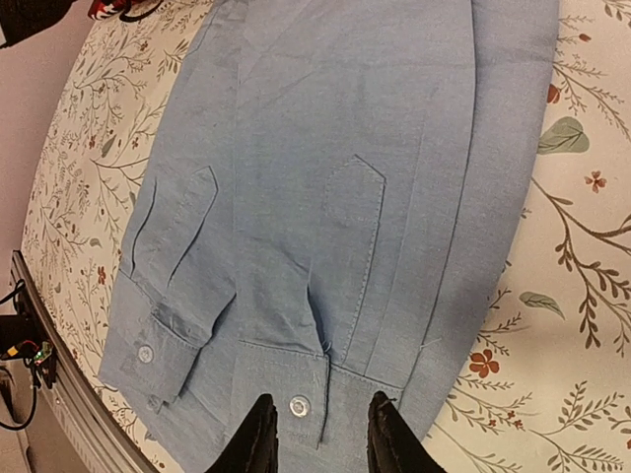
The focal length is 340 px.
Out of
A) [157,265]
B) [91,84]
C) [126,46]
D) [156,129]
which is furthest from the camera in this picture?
[91,84]

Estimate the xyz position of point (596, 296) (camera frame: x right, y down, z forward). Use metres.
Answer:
(0.128, 0.028, 0.115)

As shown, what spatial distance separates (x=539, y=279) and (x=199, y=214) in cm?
20.2

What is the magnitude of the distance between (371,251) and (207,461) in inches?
7.82

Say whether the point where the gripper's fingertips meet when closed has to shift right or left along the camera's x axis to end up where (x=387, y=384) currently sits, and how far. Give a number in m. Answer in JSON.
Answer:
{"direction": "right", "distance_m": 0.033}

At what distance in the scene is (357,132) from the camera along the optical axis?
165 mm

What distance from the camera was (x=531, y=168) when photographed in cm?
13.4

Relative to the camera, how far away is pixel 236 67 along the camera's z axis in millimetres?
210

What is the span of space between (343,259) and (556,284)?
0.343 feet

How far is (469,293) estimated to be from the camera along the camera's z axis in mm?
142

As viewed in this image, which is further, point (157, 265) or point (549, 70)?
point (157, 265)

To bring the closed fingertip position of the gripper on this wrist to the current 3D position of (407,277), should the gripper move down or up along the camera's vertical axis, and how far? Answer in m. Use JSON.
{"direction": "up", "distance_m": 0.032}

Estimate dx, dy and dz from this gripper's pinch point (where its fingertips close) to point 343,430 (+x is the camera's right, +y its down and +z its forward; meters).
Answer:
(0.012, 0.048, 0.060)

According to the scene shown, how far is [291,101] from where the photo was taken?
0.185m

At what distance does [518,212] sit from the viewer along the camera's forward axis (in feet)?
0.445

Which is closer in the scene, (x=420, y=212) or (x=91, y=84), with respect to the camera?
(x=420, y=212)

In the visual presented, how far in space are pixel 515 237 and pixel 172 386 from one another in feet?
0.758

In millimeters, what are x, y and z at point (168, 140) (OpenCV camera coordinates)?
(-118, -74, 241)

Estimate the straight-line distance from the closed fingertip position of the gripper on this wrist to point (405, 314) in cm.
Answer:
7.2

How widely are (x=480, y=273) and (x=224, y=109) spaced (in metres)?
0.185

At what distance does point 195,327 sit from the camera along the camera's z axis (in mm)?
204

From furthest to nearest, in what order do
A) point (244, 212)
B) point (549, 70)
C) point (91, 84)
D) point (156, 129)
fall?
1. point (91, 84)
2. point (156, 129)
3. point (244, 212)
4. point (549, 70)

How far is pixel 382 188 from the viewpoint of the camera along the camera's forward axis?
158 millimetres

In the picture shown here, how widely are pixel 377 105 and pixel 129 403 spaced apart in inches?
12.41

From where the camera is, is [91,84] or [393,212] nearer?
[393,212]

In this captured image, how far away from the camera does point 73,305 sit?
1.041 feet

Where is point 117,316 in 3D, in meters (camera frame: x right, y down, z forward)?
(-0.171, 0.070, 0.248)
